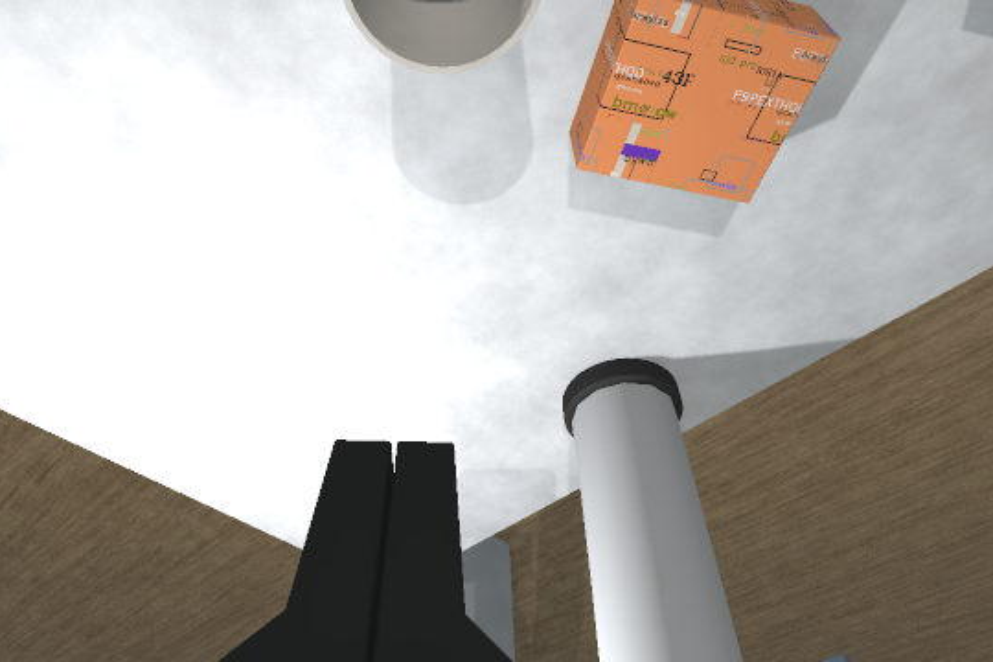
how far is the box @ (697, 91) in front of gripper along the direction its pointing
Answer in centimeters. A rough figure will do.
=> Around 29cm.
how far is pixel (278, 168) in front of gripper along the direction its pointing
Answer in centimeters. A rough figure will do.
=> Around 33cm.
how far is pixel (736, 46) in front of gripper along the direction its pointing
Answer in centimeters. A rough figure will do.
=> Around 29cm.
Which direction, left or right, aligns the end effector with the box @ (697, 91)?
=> Right.
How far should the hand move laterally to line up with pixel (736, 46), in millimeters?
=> 132mm right.
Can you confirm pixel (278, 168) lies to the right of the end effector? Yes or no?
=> No.
